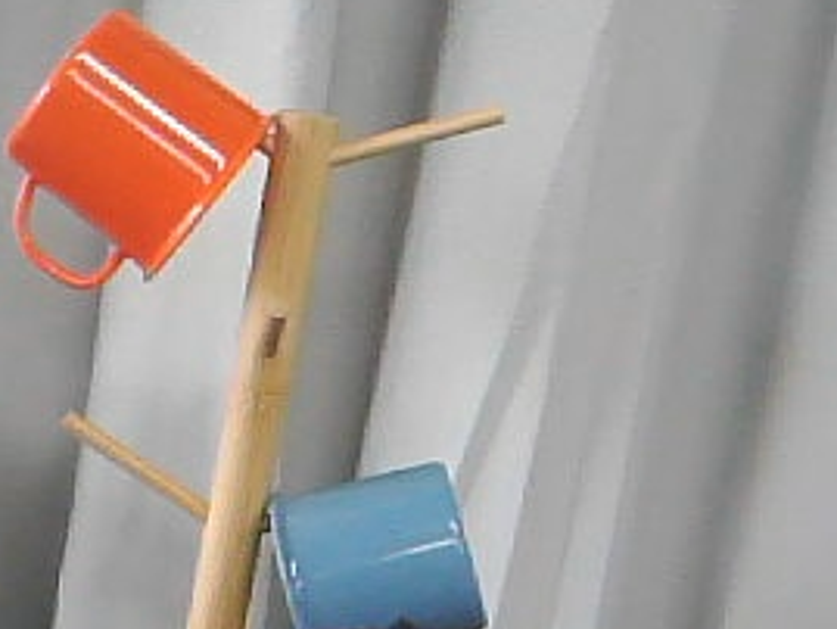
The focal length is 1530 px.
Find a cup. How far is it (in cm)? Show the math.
Pixel: (129, 135)
Endpoints: (31, 102), (194, 221)
Span in the image = sqrt((194 - 31)**2 + (221 - 102)**2) = 202 px
True span ~ 6.8 cm
Distance from the camera = focal length * true span / span in the image = 1530 * 6.8 / 202 = 51.5 cm
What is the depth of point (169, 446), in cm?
72.5
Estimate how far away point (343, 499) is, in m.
0.564
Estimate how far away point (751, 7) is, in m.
0.666
